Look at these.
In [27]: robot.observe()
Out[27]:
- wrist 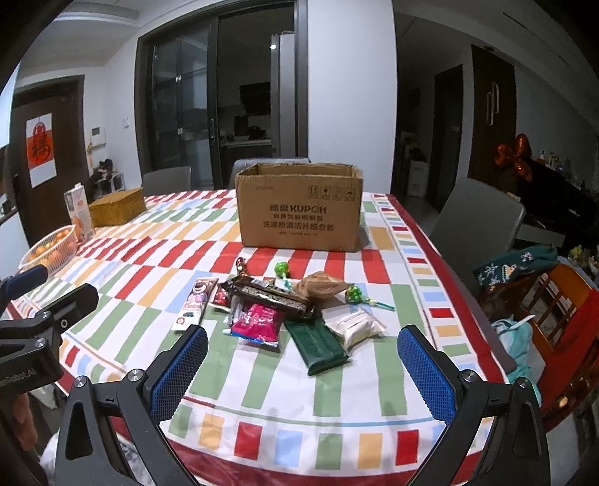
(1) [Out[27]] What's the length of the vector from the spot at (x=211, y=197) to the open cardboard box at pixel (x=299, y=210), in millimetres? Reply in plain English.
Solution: approx 557 millimetres
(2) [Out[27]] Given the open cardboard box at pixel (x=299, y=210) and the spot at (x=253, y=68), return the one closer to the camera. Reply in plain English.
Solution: The open cardboard box at pixel (x=299, y=210), it seems.
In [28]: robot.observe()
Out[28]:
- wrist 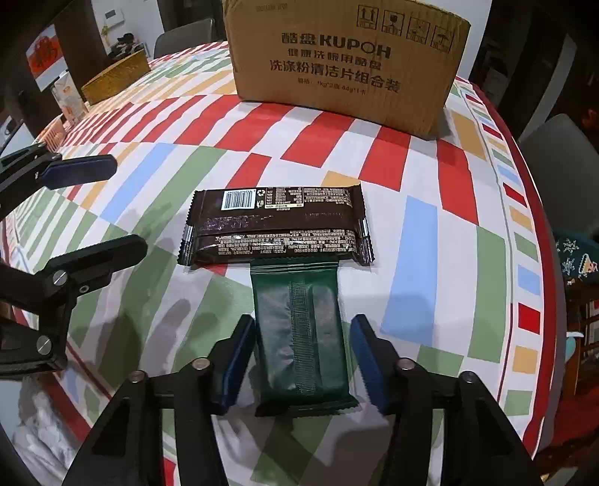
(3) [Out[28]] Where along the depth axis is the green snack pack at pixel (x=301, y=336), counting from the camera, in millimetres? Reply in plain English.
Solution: 117 millimetres, roughly.
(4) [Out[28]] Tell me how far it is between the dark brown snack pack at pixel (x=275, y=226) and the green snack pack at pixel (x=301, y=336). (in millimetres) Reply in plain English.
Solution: Roughly 67 millimetres.
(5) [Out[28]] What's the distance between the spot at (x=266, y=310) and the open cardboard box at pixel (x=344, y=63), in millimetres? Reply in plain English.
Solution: Approximately 223 millimetres.
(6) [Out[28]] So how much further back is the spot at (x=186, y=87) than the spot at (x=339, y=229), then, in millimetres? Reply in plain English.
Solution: About 147 millimetres further away.
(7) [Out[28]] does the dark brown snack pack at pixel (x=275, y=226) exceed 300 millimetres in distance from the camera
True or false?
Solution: False.
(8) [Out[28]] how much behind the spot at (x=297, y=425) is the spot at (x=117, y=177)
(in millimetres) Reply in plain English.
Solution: Close to 89 millimetres.
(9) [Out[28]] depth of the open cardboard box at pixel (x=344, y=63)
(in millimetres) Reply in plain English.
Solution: Roughly 157 millimetres from the viewpoint.
